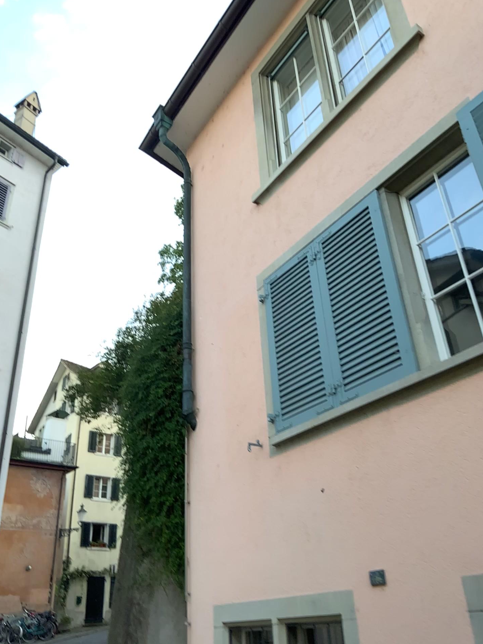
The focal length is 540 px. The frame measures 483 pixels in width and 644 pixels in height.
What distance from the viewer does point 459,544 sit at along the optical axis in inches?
108

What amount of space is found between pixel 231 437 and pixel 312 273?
5.32ft

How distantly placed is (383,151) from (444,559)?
2.72 metres

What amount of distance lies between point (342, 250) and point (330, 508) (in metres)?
1.85

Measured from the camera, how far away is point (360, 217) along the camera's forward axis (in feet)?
13.0

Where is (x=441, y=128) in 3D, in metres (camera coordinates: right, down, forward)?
(1.31, -1.26, 3.52)

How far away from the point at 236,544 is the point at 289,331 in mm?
1757

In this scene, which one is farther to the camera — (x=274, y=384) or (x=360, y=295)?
(x=274, y=384)

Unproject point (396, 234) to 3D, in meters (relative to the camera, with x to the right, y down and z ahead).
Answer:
(1.06, -0.60, 3.72)

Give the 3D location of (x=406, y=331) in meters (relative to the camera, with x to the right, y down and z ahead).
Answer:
(1.03, 0.06, 3.37)

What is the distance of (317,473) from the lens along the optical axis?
3738 millimetres

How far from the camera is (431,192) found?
439 centimetres

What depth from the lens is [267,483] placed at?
4.18 m

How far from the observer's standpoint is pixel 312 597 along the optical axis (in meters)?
3.49

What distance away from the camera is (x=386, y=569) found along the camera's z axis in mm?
3073

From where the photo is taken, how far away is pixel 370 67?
4.27 metres

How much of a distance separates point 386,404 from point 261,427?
130 centimetres

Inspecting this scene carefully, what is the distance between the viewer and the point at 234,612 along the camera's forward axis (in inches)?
161

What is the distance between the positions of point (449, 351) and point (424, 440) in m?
0.54
